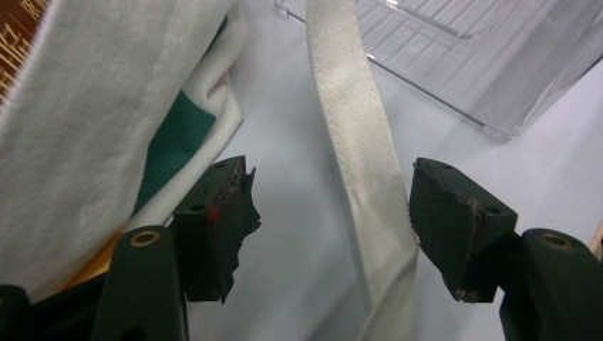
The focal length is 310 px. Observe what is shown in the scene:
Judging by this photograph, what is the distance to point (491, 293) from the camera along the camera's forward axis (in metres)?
0.071

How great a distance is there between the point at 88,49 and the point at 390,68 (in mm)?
139

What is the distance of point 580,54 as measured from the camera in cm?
16.0

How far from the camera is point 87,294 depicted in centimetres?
6.5

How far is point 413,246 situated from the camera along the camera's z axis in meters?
0.095

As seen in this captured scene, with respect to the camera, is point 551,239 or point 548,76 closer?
point 551,239

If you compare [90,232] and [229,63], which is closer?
[90,232]

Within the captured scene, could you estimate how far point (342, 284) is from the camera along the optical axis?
0.115m

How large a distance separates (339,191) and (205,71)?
0.074 meters

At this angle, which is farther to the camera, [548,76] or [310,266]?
[548,76]

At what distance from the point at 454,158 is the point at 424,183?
5.9cm

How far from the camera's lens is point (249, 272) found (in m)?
0.119

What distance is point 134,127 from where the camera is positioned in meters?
0.082

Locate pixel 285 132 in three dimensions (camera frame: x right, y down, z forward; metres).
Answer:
(-0.007, -0.018, 0.148)

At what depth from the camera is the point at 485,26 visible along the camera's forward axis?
0.175m

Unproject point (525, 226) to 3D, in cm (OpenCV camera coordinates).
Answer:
(8.9, 2.2, 12.1)

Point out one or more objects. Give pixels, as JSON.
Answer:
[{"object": "bag cloth", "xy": [91, 120]}]

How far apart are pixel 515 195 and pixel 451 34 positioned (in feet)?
0.324
